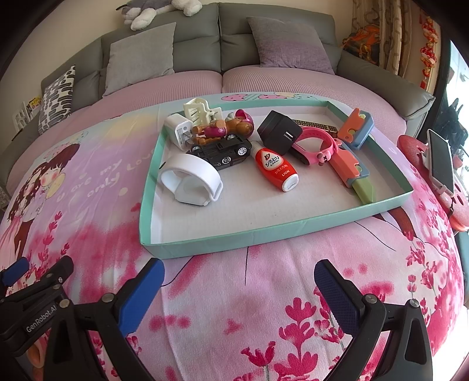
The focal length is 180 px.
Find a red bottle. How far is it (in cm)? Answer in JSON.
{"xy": [274, 167], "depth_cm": 17.5}
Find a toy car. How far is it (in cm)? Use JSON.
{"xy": [225, 152], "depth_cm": 18.6}
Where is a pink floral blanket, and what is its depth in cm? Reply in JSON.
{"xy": [246, 314], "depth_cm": 11.4}
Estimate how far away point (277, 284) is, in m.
0.129
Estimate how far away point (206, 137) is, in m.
0.217
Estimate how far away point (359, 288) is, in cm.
11.5
